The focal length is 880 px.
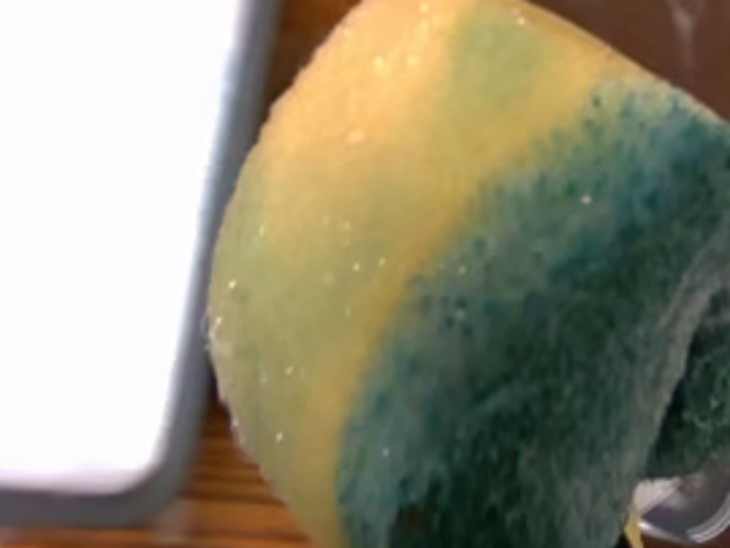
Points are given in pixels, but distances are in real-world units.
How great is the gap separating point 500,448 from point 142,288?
304 millimetres

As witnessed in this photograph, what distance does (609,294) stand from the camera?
0.071 metres

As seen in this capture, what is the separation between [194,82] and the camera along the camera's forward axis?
1.214 feet

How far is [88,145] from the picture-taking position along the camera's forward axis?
355 mm

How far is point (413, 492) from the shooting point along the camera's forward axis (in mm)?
74

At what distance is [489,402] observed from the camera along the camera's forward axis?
0.072 m

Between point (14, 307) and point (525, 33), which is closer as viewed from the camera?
point (525, 33)

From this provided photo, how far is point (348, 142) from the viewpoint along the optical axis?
8.7 cm

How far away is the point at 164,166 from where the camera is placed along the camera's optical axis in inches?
14.36

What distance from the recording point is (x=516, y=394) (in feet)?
0.235

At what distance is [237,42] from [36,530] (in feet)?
0.662

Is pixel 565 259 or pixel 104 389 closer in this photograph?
pixel 565 259

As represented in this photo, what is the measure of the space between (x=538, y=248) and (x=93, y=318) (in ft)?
0.997

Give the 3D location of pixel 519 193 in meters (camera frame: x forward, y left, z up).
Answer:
(0.074, -0.013, 0.007)

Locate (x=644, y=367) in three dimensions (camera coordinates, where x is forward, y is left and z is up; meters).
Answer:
(0.072, -0.024, -0.008)

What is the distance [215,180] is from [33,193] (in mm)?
65

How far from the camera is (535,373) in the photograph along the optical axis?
71 millimetres

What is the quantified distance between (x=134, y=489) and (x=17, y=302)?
81mm

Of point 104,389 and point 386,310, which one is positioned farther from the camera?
point 104,389

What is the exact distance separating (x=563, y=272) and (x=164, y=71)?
1.048ft

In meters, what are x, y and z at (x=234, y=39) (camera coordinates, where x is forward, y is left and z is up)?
(0.376, 0.053, 0.098)
